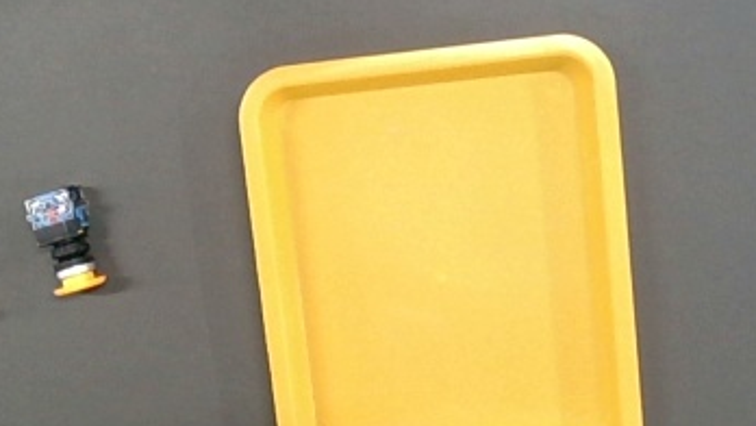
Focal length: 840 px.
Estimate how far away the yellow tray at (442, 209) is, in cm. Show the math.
Physical size ≈ 26.2 cm
Edge pixels: (261, 297), (626, 258)
Size in pixels = √((626 - 261)² + (297 - 258)²) = 367 px
Depth = focal length × physical size / size in pixels = 840 × 26.2 / 367 = 60.0 cm
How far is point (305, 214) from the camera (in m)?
0.633
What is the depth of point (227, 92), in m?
0.631
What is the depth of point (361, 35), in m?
0.619
